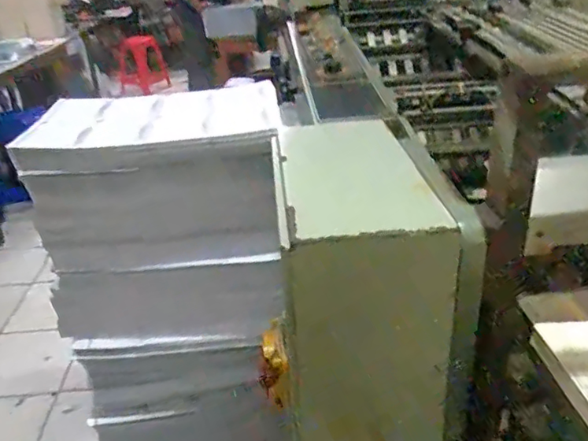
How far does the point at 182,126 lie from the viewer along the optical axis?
3.650ft

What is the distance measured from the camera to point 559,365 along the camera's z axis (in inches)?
23.79

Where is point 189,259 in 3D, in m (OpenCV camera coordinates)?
(-0.188, 0.069, 0.958)

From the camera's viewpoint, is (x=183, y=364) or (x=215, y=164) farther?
(x=183, y=364)

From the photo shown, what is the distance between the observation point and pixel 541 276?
69.5 cm

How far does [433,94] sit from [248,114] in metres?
0.42

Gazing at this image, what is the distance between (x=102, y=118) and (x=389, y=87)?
1.957 ft

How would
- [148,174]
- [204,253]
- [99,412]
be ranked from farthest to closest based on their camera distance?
[99,412] → [204,253] → [148,174]

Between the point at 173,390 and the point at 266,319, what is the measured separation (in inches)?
9.53

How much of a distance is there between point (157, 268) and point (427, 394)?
1.925 ft

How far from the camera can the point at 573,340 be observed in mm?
635

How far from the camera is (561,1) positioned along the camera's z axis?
1.36 metres

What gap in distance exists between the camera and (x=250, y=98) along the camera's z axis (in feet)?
3.68

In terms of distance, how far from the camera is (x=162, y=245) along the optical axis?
940 mm

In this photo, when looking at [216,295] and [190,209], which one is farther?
[216,295]

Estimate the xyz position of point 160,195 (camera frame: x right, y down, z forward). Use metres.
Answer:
(-0.224, -0.042, 0.892)

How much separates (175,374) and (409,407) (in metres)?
0.47

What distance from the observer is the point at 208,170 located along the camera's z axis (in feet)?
2.88

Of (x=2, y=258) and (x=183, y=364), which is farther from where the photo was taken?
(x=183, y=364)

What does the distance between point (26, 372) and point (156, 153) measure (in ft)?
1.67

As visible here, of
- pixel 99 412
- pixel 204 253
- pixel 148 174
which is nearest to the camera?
pixel 148 174

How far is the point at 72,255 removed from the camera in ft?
3.05

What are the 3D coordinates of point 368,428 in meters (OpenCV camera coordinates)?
(0.147, 0.415, 1.125)
